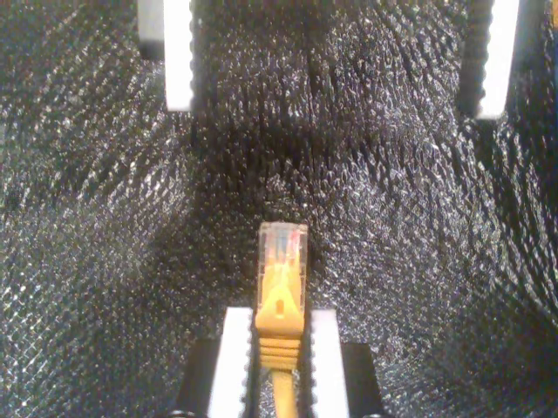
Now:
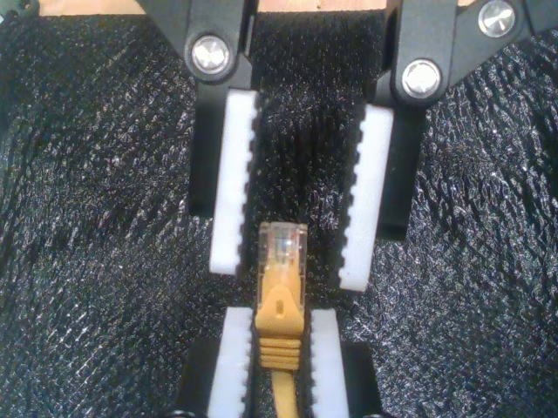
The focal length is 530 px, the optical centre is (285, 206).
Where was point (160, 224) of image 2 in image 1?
[112, 185]
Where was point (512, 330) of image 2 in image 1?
[440, 281]
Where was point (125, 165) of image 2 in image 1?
[76, 127]
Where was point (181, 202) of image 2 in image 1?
[133, 164]
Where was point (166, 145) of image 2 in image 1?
[116, 108]
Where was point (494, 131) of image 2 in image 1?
[428, 99]
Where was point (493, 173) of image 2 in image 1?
[426, 139]
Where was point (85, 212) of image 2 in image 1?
[37, 173]
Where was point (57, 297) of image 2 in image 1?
[10, 256]
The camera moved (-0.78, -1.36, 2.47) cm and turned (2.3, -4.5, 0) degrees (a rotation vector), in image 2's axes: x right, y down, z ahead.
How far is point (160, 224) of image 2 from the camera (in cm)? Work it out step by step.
Match in image 1: (112, 185)
Lens distortion: small
Without the rotation = (112, 185) rotated by (-2.3, 4.5, 0) degrees = (157, 207)
Shift in y = 207 − 224 = -17 px
Pixels from centre = 207 − 206 = 1 px
Depth = (focal length × move down − pixels from centre × move ahead) / shift = (530 × (-1.36) − 1 × 2.47) / (-17) = (-720.8 − 2.47) / (-17) = -723.27 / (-17) = 42.5 cm
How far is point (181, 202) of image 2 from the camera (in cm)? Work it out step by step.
Match in image 1: (133, 164)
Lens distortion: small
Without the rotation = (133, 164) rotated by (-2.3, 4.5, 0) degrees = (177, 186)
Shift in y = 186 − 202 = -16 px
Pixels from centre = 186 − 206 = -20 px
Depth = (focal length × move down − pixels from centre × move ahead) / shift = (530 × (-1.36) − (-20) × 2.47) / (-16) = (-720.8 − (-49.4)) / (-16) = -671.4 / (-16) = 42.0 cm
